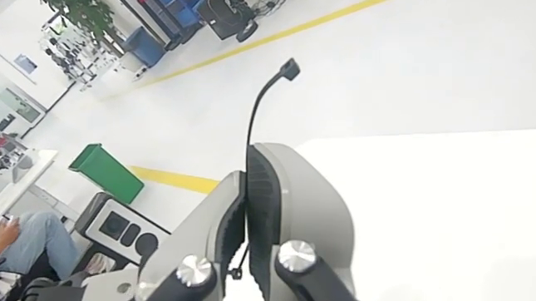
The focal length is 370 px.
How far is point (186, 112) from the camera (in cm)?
321.1
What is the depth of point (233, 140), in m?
2.317
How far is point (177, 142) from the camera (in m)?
2.899
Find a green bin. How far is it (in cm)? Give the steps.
Pixel: (96, 164)
Edges: (80, 153), (135, 196)
Size in the image = sqrt((135 - 80)**2 + (196 - 153)**2) = 70 px
True size ~ 47.3 cm
Depth = focal length * true size / size in the image = 370 * 47.3 / 70 = 250.0 cm
